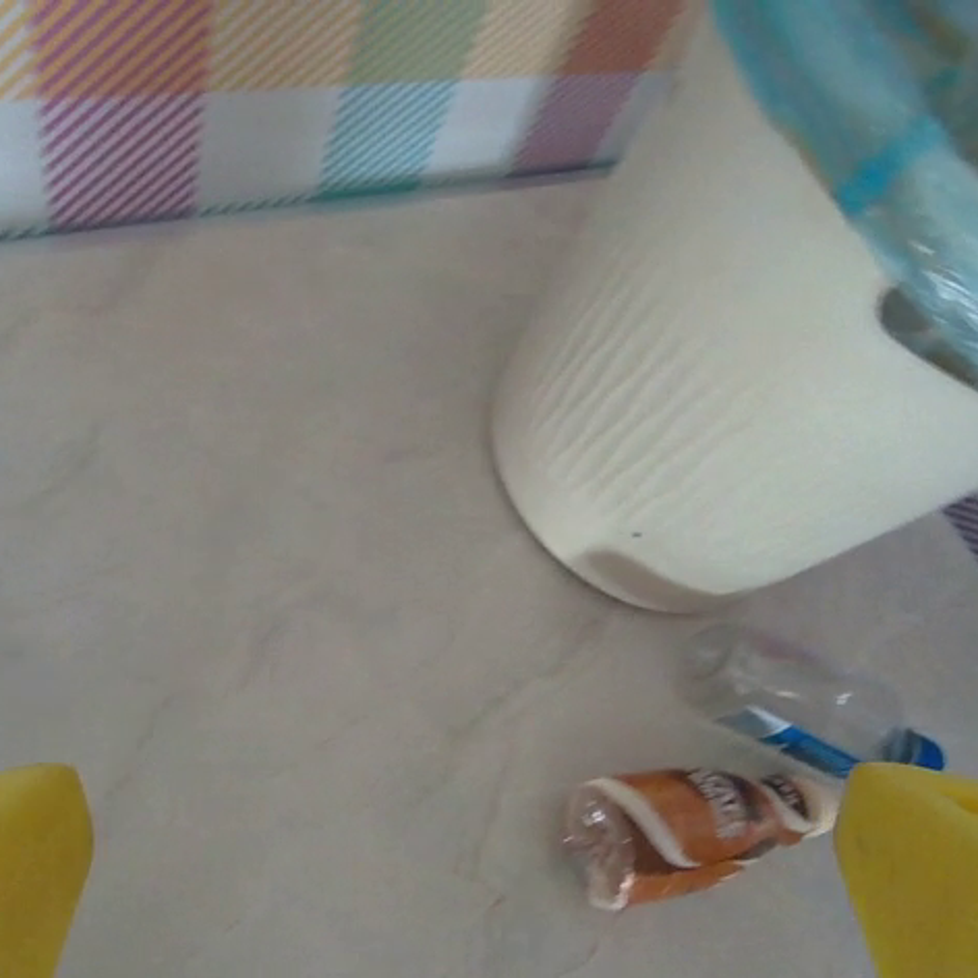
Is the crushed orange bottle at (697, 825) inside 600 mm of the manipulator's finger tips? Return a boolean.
true
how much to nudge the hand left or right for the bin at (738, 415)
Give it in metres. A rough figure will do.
My estimate is 0.11 m right.
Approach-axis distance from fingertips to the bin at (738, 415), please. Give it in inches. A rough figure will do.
I'd say 10 in.
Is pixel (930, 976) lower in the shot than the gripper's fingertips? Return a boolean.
True.
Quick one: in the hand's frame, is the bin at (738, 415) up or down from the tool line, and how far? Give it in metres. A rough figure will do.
Go 0.04 m down.
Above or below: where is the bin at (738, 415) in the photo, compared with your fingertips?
The bin at (738, 415) appears above the fingertips in the photo.
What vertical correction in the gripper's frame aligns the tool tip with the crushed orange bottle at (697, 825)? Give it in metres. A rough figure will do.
Move the gripper 0.24 m down.
